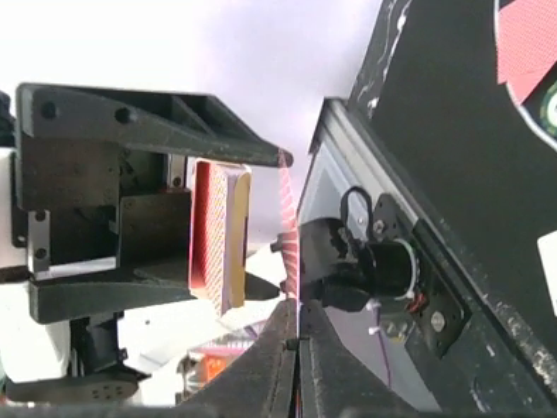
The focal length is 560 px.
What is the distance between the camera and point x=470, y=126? I'd estimate 51 cm.
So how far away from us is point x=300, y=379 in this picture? 9 cm.
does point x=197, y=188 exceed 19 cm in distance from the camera Yes
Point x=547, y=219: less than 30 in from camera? Yes
